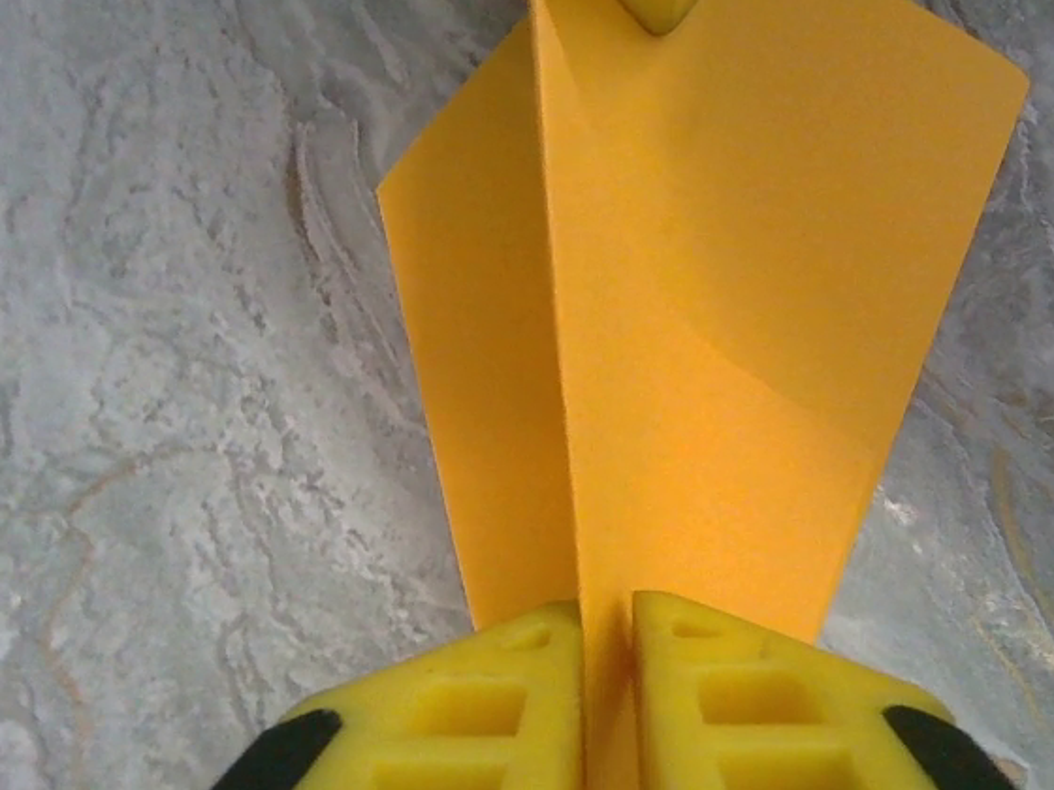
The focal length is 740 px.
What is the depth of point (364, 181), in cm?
12.9
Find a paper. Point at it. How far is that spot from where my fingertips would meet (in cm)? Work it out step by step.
Where the fingertips would meet: at (613, 632), depth: about 9.3 cm
Paper: at (684, 254), depth: about 13.0 cm
Forward = object depth - fingertip depth = 13.0 - 9.3 = 3.7 cm
Right of the fingertips: about 1.3 cm
Down from the fingertips: about -5.3 cm
Total distance = sqrt(forward^2 + right^2 + down^2) = sqrt(3.7^2 + 1.3^2 + (-5.3)^2) = 6.6 cm
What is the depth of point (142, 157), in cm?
12.4
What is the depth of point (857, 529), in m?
0.119
